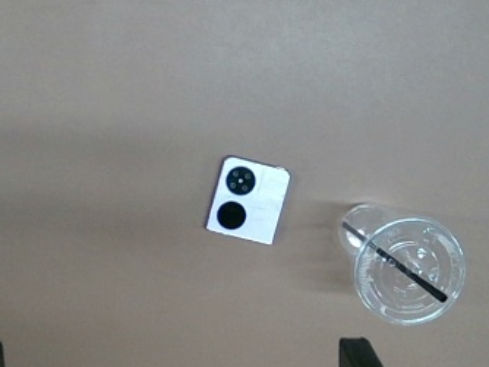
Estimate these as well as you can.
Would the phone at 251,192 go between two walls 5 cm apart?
no
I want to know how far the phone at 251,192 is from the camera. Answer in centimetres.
Somewhere near 62 cm.
